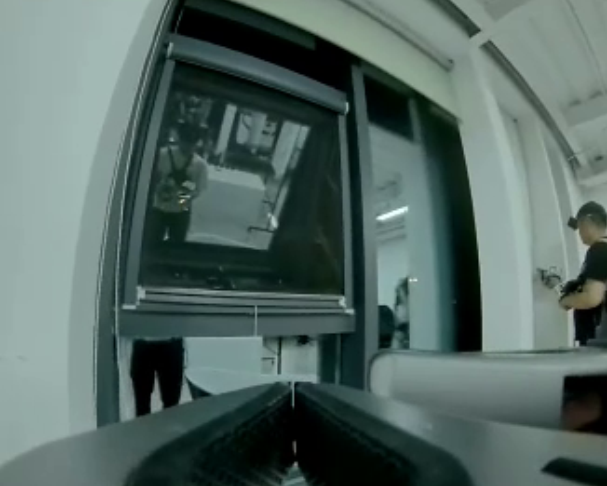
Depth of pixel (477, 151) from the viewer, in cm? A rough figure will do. 120
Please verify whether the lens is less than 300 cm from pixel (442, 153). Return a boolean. True
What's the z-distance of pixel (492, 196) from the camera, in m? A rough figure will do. 1.14
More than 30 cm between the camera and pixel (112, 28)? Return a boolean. True
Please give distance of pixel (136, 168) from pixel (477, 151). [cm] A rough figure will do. 140
